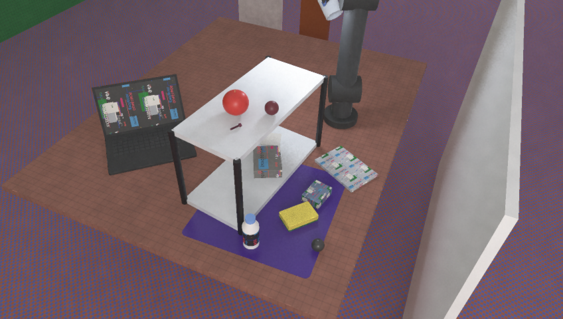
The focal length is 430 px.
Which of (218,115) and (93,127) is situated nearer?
(218,115)

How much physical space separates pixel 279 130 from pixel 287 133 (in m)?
0.039

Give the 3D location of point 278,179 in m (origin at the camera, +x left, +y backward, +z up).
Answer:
(0.010, -1.475, -0.068)

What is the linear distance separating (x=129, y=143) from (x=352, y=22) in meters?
0.921

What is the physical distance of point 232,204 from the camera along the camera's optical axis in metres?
1.384

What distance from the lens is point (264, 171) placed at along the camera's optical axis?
1.455m

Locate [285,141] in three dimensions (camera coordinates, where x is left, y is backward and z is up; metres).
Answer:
(-0.016, -1.625, 0.070)

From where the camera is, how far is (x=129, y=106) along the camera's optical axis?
1.624m

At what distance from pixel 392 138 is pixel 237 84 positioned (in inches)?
26.53

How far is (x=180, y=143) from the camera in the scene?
5.281ft

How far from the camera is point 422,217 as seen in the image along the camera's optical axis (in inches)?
86.10

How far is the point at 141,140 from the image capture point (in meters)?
1.613

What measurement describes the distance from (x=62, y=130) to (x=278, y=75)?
1.795 meters

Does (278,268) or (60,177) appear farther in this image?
(60,177)

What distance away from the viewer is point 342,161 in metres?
1.561

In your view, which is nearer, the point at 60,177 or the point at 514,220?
the point at 514,220

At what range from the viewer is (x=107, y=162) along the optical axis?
1.539 metres

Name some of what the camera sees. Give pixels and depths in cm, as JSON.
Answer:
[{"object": "tile", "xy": [272, 139], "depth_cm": 162.5}, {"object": "laptop", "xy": [141, 122], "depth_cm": 165.1}, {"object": "ball", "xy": [317, 244], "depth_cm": 125.2}, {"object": "bottle", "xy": [250, 232], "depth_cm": 122.2}]
